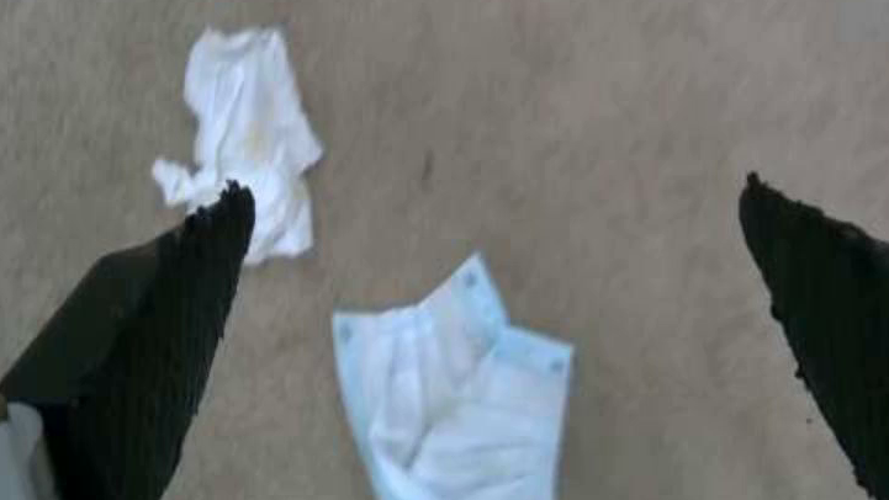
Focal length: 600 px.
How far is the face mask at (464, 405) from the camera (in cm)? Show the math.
Physical size ≈ 11.2 cm
Edges: (344, 399), (563, 410)
Size in the image = √((563 - 344)² + (410 - 399)²) = 219 px
Distance = focal length · physical size / size in the image = 600 · 11.2 / 219 = 30.7 cm
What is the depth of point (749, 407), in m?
0.317
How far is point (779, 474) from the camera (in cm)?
30.5
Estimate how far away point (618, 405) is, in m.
0.319
